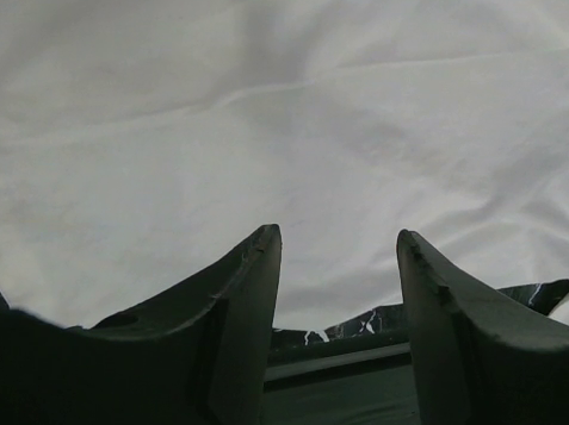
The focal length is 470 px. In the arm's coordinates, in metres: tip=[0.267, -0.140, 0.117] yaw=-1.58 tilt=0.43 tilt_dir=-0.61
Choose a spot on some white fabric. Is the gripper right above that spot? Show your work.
White fabric: pixel (347, 67)
Spot straight below the gripper: (291, 120)
Error right in the image ≈ 0.029 m
Error up in the image ≈ 0.026 m
Image right, in the arm's axes = (cos(yaw), sin(yaw)) = (cos(-1.58), sin(-1.58)) = (-0.009, -1.000)
Image up, in the arm's axes = (-sin(yaw), cos(yaw)) = (1.000, -0.009)
Move = error right · image right + error up · image up = 0.029 · (-0.009, -1.000) + 0.026 · (1.000, -0.009) = (0.026, -0.029) m
Goal = tip + move = (0.267, -0.140) + (0.026, -0.029) = (0.293, -0.169) m
Length of the move = √(0.026² + (-0.029)²) = 0.039 m
Lined up (within 0.02 m)? 0.039 ≥ 0.02, so no
